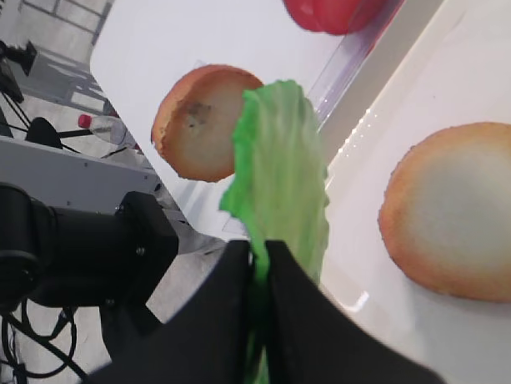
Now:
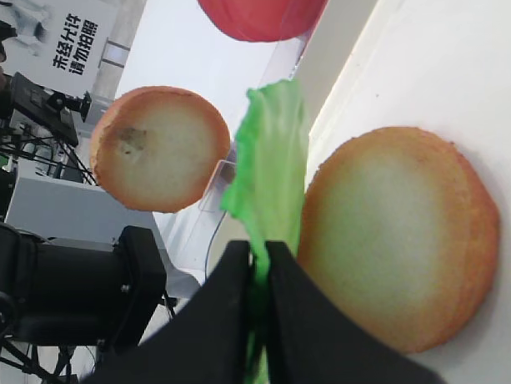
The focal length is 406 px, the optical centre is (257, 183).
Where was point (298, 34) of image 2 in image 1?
[359, 30]
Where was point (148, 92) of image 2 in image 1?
[218, 70]
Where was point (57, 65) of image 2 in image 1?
out of view
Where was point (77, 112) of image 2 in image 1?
[17, 63]
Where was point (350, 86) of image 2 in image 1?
[405, 83]
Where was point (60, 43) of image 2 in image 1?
out of view
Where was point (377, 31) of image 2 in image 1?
[432, 40]
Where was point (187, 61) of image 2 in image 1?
[201, 33]
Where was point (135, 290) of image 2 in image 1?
[150, 253]
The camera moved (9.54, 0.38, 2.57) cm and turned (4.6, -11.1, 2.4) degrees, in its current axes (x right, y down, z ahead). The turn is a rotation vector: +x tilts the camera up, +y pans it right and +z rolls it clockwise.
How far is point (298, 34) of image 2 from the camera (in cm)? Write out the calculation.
In image 1: (359, 30)
Lens distortion: small
Without the rotation = (359, 30) rotated by (-4.6, 11.1, -2.4) degrees = (437, 51)
Parallax in x = 437 - 298 = 139 px
Pixels from centre = 437 - 257 = 180 px
Depth = (focal length * move right - pixels from centre * move ahead) / parallax = (406 * 9.54 - 180 * 2.57) / 139 = (3873.24 - 462.6) / 139 = 3410.64 / 139 = 24.5 cm
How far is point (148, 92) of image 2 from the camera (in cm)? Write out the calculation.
In image 1: (218, 70)
Lens distortion: small
Without the rotation = (218, 70) rotated by (-4.6, 11.1, -2.4) degrees = (293, 105)
Parallax in x = 293 - 148 = 145 px
Pixels from centre = 293 - 257 = 36 px
Depth = (focal length * move right - pixels from centre * move ahead) / parallax = (406 * 9.54 - 36 * 2.57) / 145 = (3873.24 - 92.52) / 145 = 3780.72 / 145 = 26.1 cm
